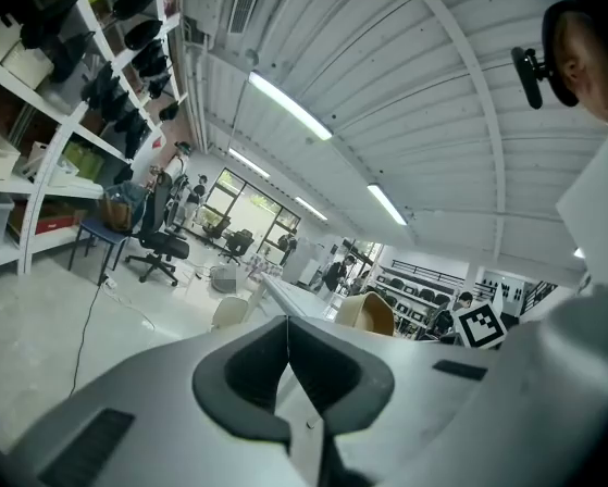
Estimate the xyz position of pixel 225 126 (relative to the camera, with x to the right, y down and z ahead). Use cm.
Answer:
(-179.3, -275.7, 307.3)

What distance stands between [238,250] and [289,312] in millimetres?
3873

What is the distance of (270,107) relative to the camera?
2.204m

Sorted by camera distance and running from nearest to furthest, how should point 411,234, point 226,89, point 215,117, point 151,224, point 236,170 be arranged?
point 151,224
point 226,89
point 215,117
point 411,234
point 236,170

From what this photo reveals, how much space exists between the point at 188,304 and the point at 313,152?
325.1 cm

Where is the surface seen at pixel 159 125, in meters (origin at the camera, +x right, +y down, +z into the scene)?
(-1.550, -1.290, 1.140)

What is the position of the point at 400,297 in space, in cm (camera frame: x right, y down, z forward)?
(221.1, 123.0, 343.5)

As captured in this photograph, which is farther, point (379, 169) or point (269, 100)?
point (379, 169)

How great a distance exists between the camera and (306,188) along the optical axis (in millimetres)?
4371

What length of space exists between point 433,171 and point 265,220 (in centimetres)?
469.0

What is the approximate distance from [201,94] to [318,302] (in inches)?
136.47

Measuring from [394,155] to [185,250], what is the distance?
10.196 feet

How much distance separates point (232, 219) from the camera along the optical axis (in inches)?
197.29

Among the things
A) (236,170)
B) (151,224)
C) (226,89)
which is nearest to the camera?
(151,224)

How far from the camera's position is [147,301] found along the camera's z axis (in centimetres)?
108.2

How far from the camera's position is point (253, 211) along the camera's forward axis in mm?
5214

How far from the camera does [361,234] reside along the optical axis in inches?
213.97

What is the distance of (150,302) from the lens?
110.2cm

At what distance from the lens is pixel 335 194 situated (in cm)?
420.7

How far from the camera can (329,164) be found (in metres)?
3.145

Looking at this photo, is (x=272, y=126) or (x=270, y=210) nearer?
(x=272, y=126)

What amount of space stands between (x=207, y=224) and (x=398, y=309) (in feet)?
19.316

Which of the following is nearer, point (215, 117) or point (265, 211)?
point (215, 117)
